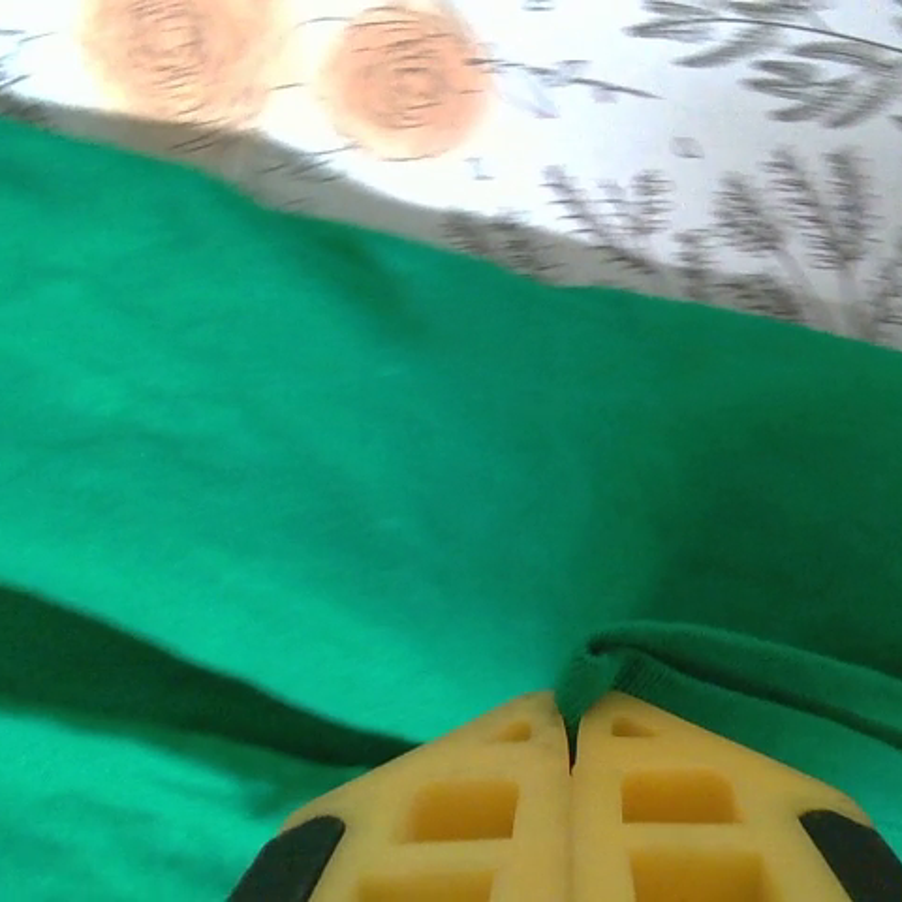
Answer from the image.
Up/down to aim the gripper at the green cloth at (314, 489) (camera frame) ... Up.
the green cloth left-right relation to gripper ... Left.
approach-axis distance from the gripper tips to the green cloth ... 3.9 cm.
